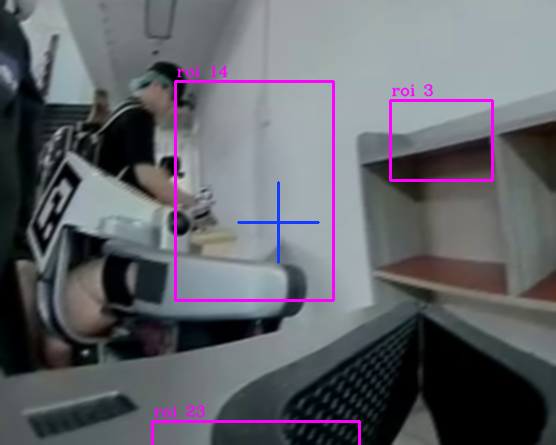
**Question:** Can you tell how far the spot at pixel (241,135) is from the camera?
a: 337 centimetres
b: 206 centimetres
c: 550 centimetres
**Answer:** b

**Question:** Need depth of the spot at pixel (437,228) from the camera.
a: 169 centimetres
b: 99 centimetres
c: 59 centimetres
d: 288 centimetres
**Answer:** c

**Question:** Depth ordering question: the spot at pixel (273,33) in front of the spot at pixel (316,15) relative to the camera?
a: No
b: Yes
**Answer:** a

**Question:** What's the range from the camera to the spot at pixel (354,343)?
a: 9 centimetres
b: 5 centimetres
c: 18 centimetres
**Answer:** a

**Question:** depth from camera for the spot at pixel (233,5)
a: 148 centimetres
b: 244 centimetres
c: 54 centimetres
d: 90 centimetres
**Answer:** b

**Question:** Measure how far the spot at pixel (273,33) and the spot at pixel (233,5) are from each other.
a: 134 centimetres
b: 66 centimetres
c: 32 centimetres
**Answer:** a

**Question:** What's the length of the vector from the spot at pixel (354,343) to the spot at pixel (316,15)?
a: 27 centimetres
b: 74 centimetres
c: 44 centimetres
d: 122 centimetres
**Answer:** d

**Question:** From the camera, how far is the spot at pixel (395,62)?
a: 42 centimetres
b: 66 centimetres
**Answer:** b

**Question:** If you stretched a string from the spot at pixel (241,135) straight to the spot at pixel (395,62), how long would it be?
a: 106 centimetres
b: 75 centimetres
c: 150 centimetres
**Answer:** c

